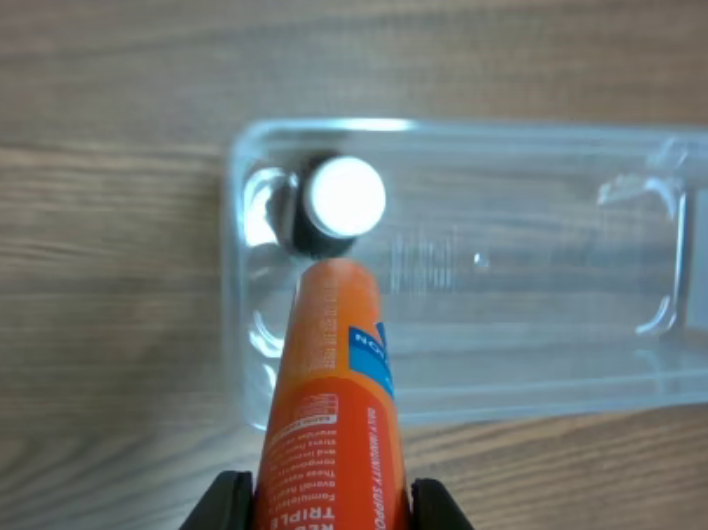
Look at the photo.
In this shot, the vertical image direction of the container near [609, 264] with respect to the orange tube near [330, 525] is up.
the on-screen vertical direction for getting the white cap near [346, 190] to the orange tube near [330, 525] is down
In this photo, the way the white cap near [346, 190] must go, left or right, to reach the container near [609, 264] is right.
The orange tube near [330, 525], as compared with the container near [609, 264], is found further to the left in the image.
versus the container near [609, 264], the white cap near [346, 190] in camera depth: closer
